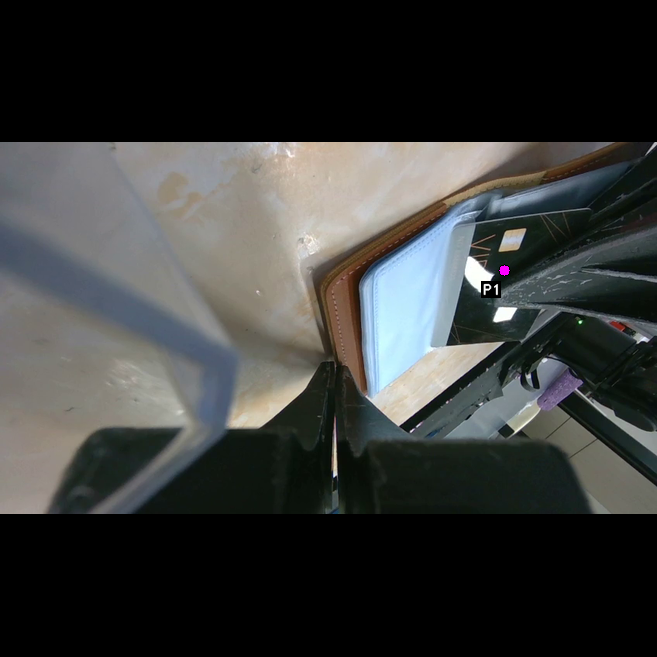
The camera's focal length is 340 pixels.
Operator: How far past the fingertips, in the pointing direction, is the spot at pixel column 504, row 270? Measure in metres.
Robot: roughly 0.035 m
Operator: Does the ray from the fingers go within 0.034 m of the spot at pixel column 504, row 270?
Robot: no
